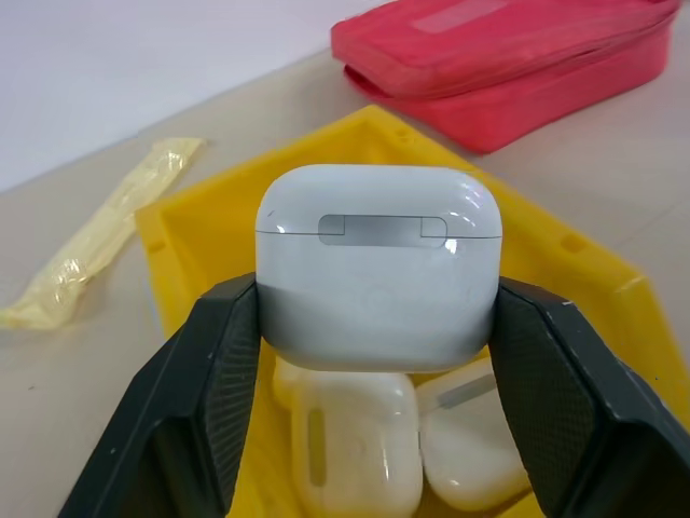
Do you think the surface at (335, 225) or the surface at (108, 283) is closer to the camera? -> surface at (335, 225)
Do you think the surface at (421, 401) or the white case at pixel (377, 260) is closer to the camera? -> white case at pixel (377, 260)
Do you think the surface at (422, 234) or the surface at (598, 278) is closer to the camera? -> surface at (422, 234)
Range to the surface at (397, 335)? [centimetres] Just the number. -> 8.7
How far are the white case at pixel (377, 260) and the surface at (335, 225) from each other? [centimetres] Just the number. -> 1.1
